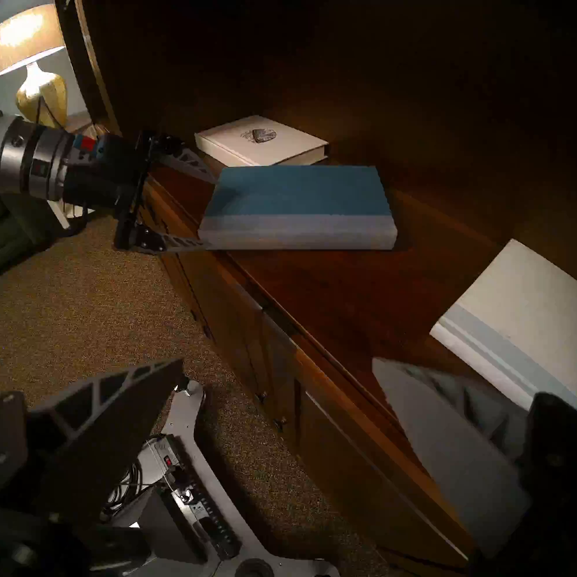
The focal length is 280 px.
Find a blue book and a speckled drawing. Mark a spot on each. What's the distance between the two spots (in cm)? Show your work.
Blue book: at (263, 207), depth ≈ 36.1 cm
Speckled drawing: at (257, 135), depth ≈ 53.7 cm
Offset across the image ≈ 19.5 cm
Depth offset = 53.7 - 36.1 = 17.6 cm
Straight-line distance = √(offset across the image² + depth offset²) = √(19.5² + 17.6²) = 26.3 cm
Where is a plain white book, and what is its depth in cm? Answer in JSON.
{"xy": [526, 325], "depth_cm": 24.0}
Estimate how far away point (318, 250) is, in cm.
35.5
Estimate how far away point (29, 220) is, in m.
1.486
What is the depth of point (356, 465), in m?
0.308
